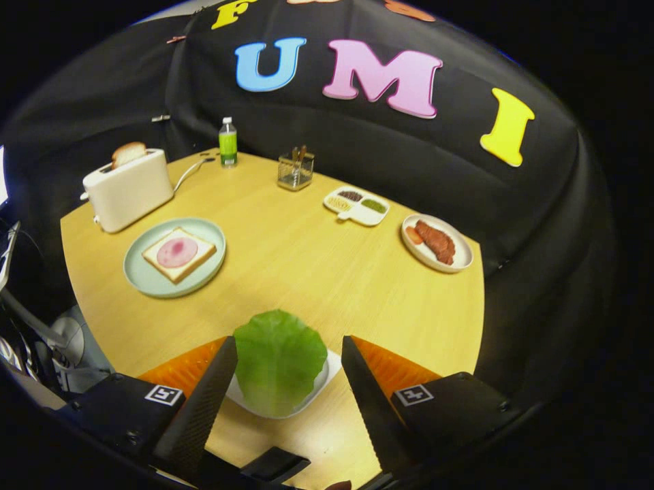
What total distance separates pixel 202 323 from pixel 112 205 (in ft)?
1.237

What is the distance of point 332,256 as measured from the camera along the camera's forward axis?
420mm

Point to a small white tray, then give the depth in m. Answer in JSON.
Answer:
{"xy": [330, 376], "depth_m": 0.230}

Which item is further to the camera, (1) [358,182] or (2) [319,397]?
(1) [358,182]

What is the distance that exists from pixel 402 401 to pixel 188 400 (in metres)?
0.087

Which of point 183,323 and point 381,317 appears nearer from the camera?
point 183,323

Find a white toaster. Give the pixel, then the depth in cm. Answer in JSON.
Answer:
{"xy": [129, 191], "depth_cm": 34.0}

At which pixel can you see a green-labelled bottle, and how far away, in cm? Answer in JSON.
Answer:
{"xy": [227, 142], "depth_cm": 63.8}

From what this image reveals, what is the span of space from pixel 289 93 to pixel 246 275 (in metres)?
0.739

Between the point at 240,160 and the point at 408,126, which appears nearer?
the point at 408,126

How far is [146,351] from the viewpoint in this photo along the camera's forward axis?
0.197 meters

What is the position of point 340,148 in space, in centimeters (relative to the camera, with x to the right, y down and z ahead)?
(5.8, -38.0, 69.9)

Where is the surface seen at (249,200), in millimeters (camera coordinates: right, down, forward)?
(-198, -136, 546)

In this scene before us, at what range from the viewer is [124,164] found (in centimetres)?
30.9

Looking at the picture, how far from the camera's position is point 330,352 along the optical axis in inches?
10.08

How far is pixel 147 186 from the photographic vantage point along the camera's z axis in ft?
1.265

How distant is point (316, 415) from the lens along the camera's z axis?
7.32 inches

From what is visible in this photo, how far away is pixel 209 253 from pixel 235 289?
8.7 cm

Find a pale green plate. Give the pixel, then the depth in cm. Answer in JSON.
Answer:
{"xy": [146, 279], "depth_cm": 27.7}

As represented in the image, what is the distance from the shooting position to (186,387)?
6.5cm

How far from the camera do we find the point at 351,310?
1.072ft
